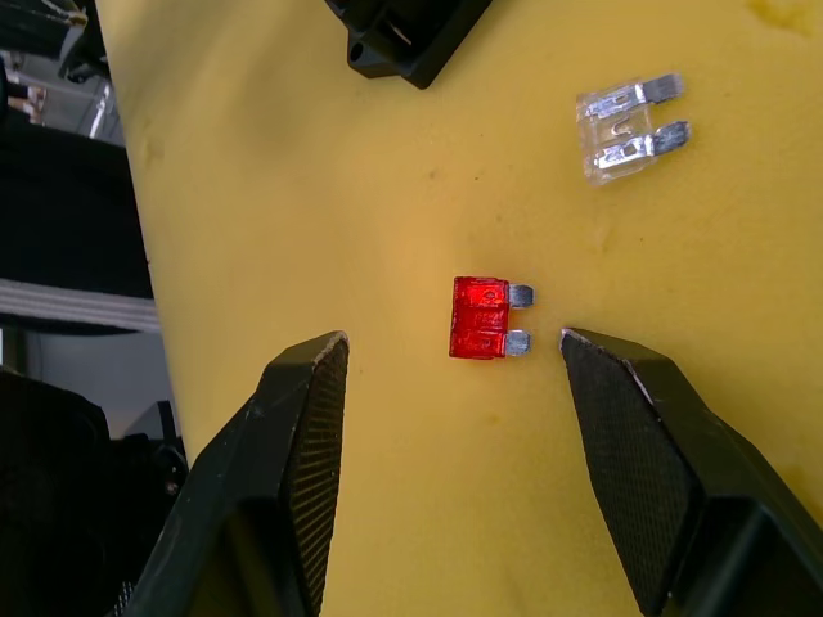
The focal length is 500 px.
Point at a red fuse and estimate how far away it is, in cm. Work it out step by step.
Pixel: (484, 301)
Endpoints: (489, 358), (494, 279)
Size in the image = √((494 - 489)² + (358 - 279)²) = 79 px
Real size ≈ 1.8 cm
Distance = focal length · real size / size in the image = 500 · 1.8 / 79 = 11.4 cm
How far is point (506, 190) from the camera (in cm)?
11.7
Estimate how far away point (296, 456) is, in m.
0.07
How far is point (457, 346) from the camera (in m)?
0.11
